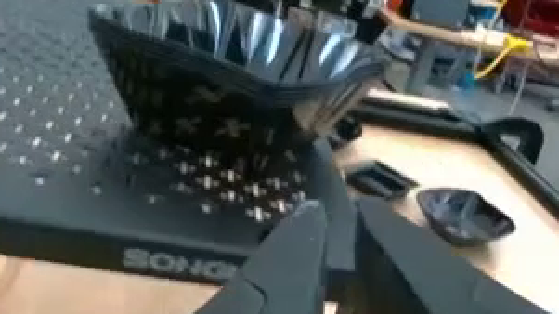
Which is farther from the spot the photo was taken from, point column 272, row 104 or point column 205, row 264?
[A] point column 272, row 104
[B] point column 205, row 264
[A] point column 272, row 104

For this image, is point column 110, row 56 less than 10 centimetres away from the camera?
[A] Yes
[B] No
[B] No

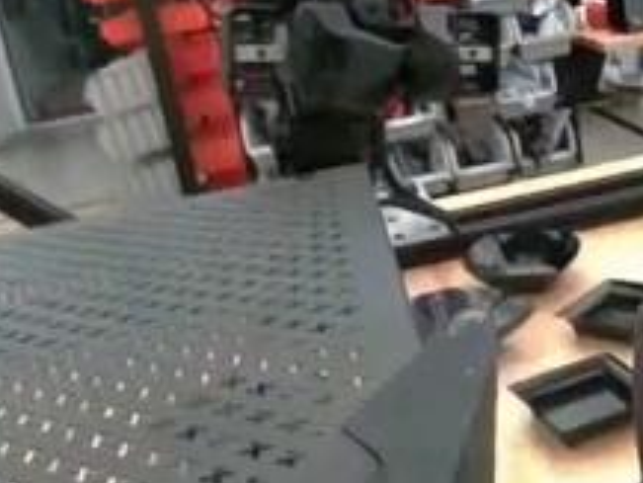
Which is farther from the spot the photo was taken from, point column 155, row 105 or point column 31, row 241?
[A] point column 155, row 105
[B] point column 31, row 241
[A] point column 155, row 105

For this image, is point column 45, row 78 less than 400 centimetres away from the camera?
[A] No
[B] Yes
[A] No

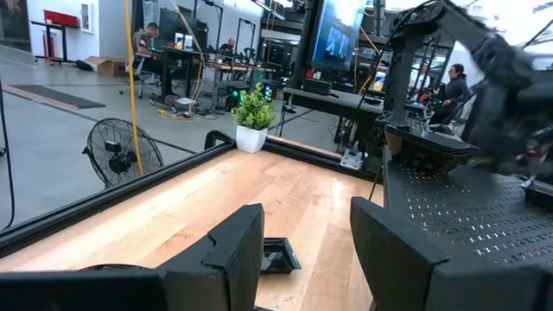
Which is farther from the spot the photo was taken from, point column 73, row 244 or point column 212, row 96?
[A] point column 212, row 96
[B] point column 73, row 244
[A] point column 212, row 96

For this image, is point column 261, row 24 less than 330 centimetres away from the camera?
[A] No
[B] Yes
[A] No

